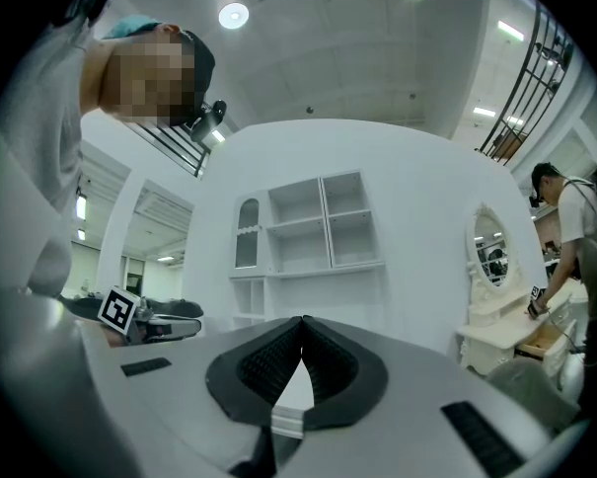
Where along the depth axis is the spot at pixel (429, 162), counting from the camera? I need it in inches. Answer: 38.9 in
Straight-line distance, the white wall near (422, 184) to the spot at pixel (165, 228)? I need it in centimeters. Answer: 412.9 cm
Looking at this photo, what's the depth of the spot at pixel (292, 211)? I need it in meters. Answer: 1.235 m
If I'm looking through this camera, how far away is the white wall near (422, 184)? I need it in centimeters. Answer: 95.9 cm
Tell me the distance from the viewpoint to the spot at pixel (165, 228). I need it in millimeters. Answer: 2546 mm
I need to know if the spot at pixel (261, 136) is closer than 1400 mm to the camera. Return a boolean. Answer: false
